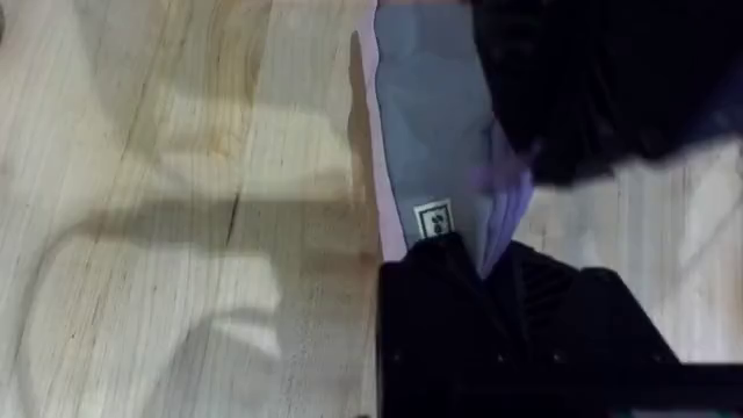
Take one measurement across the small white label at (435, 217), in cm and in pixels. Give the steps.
Physical size ~ 1.5 cm
Endpoints: (418, 222), (450, 214)
Size in pixels = sqrt((450 - 418)**2 + (222 - 214)**2) = 33 px
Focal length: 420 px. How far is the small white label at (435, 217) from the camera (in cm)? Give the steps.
Distance = focal length * physical size / size in pixels = 420 * 1.5 / 33 = 19.1 cm
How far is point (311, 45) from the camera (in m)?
0.280
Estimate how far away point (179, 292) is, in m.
0.240
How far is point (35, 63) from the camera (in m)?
0.238
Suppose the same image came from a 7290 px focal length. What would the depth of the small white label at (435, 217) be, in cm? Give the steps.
Distance = focal length * physical size / size in pixels = 7290 * 1.5 / 33 = 331.4 cm
